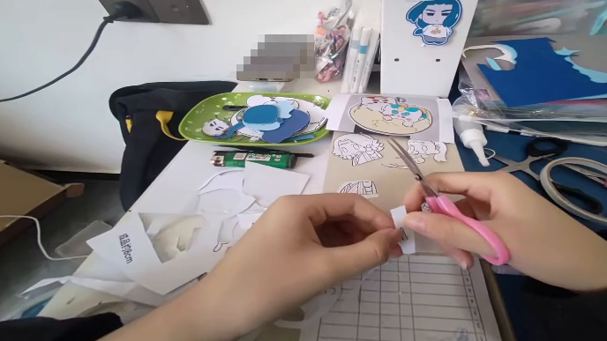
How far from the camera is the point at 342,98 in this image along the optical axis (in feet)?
1.101

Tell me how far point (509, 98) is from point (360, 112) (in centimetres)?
16.0

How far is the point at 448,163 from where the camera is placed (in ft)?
0.851

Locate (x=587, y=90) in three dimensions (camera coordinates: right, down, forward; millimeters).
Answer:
(292, -104, 221)

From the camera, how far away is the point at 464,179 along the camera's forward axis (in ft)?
0.542

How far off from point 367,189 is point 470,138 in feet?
0.463

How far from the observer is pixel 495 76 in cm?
25.1

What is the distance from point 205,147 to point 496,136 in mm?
340

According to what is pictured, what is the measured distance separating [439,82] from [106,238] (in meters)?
0.394

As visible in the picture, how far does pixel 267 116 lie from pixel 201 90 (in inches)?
14.01

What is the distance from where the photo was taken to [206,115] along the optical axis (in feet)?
1.239

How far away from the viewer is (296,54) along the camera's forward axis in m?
0.433

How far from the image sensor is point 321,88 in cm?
40.3

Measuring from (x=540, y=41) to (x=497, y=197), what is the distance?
0.316m

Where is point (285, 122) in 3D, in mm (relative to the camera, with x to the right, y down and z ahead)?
(-20, -76, 332)

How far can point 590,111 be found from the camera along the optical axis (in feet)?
0.725

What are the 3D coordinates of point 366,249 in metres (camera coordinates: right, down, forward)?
(0.034, 0.053, 0.157)

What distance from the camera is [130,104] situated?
24.15 inches
